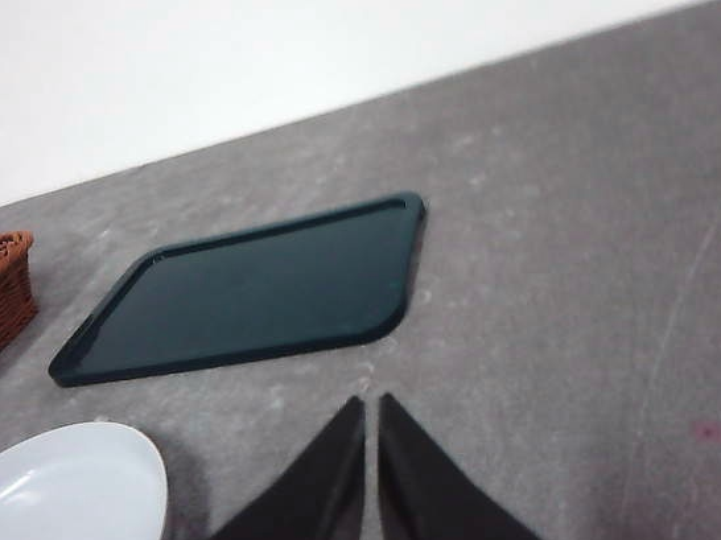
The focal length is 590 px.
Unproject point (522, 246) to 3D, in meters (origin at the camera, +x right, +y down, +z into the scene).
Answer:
(0.099, -0.015, 0.364)

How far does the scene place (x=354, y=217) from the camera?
0.467 metres

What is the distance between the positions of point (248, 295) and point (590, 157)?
10.28 inches

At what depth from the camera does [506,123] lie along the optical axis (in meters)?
0.521

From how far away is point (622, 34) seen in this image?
59.3 cm

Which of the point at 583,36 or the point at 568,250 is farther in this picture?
the point at 583,36

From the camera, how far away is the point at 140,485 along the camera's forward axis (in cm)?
30.4

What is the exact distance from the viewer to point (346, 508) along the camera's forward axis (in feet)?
0.303

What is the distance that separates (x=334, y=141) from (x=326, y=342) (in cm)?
34.2

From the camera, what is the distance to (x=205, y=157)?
753 millimetres

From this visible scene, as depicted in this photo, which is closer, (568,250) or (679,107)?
(568,250)

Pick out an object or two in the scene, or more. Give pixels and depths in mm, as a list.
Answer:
- tray [251, 295]: 423 mm

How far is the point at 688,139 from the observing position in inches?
15.56

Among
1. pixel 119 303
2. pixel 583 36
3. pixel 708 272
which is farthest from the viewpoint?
pixel 583 36

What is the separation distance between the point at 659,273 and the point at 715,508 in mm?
132

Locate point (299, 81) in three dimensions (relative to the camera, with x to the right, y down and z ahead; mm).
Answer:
(-75, -230, 728)

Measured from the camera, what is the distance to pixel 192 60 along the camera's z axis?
2.419 ft

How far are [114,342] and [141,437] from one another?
0.144m
